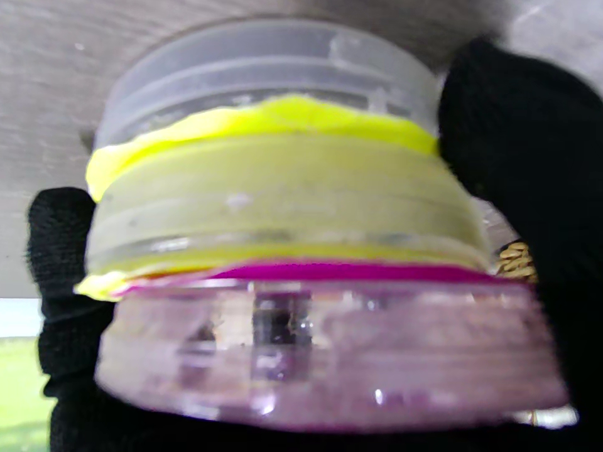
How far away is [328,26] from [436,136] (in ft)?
0.098

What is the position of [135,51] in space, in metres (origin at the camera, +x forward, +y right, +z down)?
(0.059, -0.030, -0.031)

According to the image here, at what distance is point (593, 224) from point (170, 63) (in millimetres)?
71

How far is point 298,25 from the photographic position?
58 millimetres

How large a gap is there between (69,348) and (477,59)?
0.351 ft

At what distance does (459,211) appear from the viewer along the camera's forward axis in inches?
2.67

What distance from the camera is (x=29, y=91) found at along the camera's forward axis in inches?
2.56

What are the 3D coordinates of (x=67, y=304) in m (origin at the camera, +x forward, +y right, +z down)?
(0.080, -0.058, 0.019)

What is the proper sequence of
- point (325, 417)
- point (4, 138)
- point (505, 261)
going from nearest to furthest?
point (325, 417) < point (4, 138) < point (505, 261)

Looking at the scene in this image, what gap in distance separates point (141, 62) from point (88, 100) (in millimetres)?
18

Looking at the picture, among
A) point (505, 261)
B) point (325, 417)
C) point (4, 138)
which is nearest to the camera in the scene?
point (325, 417)

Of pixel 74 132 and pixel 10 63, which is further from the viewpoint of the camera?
pixel 74 132

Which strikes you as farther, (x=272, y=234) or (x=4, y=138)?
(x=4, y=138)

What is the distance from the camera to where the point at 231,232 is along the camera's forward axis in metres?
0.055

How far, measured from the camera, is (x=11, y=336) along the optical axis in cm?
30.4

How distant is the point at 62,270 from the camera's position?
0.080 m

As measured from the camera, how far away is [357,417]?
5.1cm

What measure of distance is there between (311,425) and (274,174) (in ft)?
0.128

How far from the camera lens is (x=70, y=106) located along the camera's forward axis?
0.230 feet

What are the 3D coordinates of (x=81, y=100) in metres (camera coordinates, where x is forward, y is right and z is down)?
(0.069, -0.047, -0.027)

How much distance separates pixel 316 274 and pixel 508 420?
0.118 feet

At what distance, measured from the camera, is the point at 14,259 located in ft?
0.583

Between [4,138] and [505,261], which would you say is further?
[505,261]
